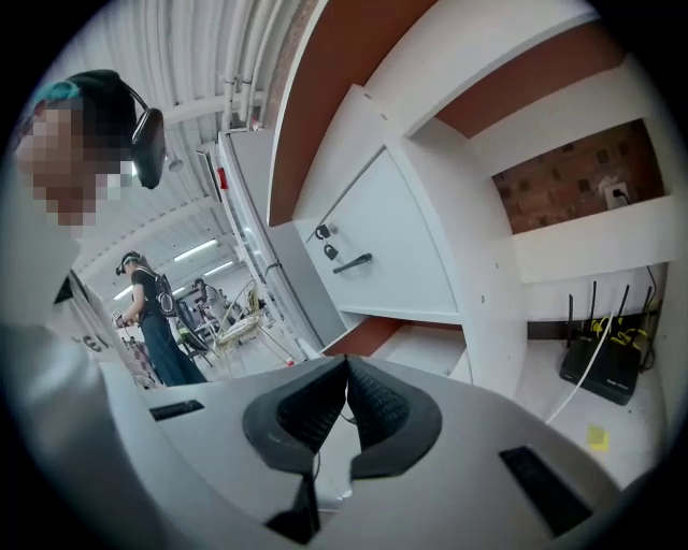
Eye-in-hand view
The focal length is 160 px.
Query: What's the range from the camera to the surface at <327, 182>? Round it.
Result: Roughly 22 centimetres
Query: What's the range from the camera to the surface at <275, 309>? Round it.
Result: Roughly 108 centimetres
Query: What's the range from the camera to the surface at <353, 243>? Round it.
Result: Roughly 24 centimetres
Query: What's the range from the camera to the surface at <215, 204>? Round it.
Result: Roughly 237 centimetres
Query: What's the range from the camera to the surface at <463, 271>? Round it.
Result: Roughly 14 centimetres
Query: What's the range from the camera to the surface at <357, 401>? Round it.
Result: Roughly 9 centimetres
